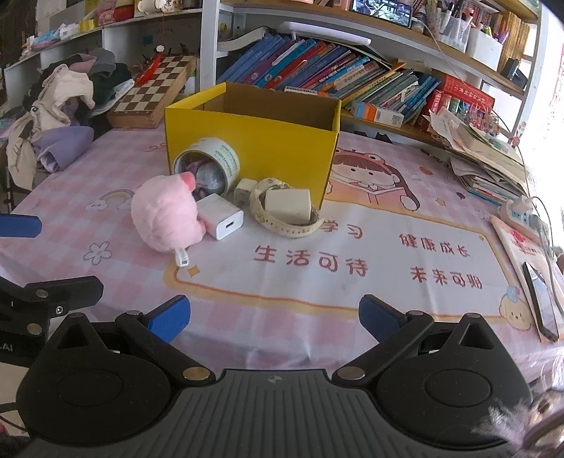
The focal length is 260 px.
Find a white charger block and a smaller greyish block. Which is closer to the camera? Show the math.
White charger block: at (222, 217), depth ≈ 29.6 cm
Smaller greyish block: at (245, 189), depth ≈ 34.3 cm
Comparison: 29.6 < 34.3
Answer: white charger block
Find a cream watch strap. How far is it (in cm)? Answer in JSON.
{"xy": [285, 226], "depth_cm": 30.6}
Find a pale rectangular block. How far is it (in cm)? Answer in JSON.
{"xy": [287, 206], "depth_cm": 30.6}
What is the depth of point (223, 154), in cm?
31.4
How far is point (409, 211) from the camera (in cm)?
40.0
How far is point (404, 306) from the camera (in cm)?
26.1
